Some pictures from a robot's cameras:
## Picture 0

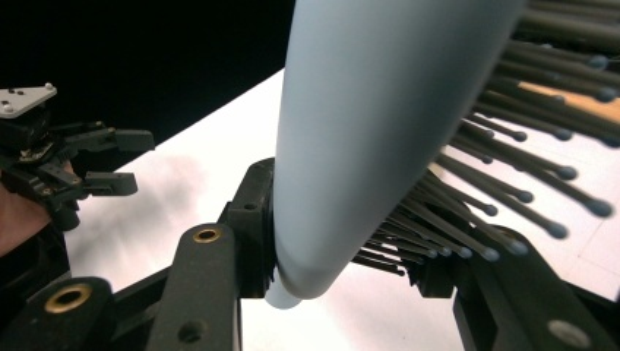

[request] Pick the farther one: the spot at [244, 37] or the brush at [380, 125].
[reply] the spot at [244, 37]
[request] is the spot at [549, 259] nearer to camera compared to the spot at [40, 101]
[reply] yep
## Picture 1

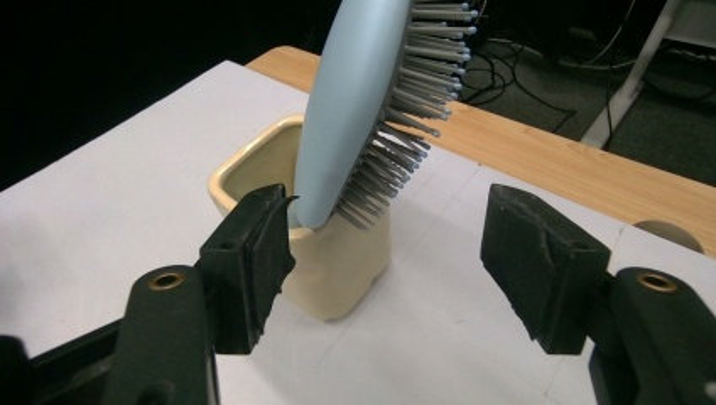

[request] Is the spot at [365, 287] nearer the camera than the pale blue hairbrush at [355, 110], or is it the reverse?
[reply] the pale blue hairbrush at [355, 110]
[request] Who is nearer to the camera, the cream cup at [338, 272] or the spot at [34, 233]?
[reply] the cream cup at [338, 272]
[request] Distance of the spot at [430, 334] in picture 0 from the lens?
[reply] 0.228 meters
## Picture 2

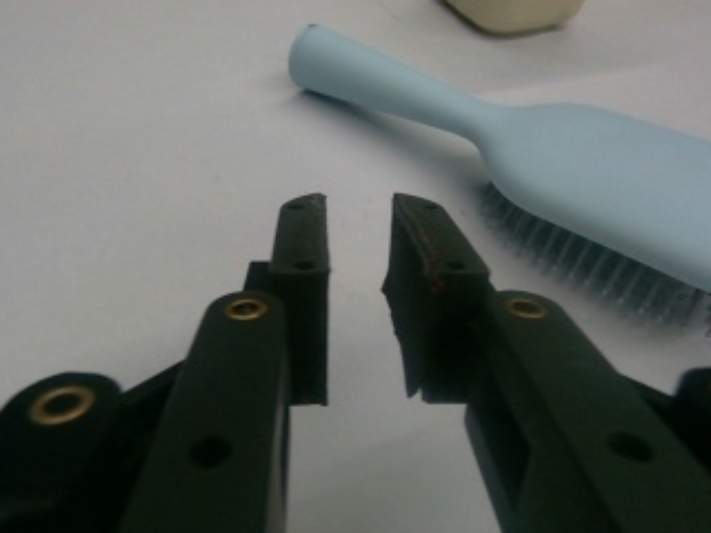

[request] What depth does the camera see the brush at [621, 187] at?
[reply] 0.167 meters
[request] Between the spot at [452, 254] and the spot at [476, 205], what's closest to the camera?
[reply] the spot at [452, 254]
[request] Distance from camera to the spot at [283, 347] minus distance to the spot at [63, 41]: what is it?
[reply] -0.192 meters
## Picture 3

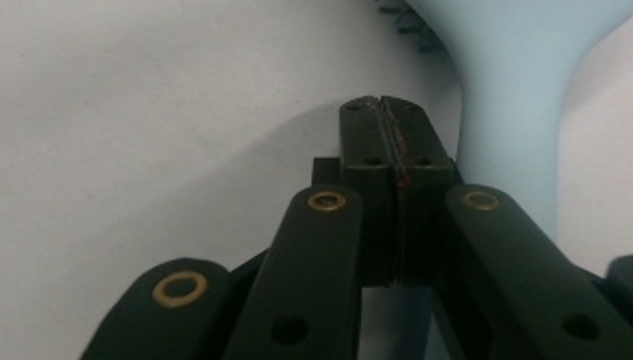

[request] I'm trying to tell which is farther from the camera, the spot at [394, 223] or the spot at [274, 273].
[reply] the spot at [394, 223]
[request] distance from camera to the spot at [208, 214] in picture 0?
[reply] 0.375 meters
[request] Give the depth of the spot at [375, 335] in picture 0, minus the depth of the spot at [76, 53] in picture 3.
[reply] 0.128 meters
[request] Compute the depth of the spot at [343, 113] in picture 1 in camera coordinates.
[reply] 0.106 meters
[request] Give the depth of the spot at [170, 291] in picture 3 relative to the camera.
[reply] 0.063 meters
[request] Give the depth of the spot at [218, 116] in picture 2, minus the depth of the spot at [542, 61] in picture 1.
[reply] -1.401 meters
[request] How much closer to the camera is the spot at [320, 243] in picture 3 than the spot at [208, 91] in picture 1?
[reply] 0.412 meters
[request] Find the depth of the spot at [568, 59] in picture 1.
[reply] 1.599 meters
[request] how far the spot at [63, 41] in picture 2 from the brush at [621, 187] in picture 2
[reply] 0.288 meters
